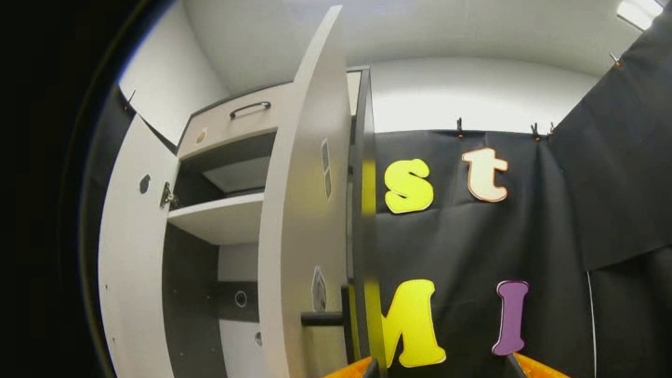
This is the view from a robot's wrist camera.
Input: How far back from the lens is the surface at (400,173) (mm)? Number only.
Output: 915
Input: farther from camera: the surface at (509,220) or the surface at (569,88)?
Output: surface at (569,88)
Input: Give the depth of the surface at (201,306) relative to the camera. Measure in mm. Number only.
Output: 618
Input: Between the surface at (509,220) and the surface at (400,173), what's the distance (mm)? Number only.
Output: 401
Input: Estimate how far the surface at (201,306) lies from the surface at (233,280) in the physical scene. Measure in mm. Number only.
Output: 133
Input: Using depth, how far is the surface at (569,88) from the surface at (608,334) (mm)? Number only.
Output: 1419
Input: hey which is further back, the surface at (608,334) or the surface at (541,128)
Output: surface at (541,128)
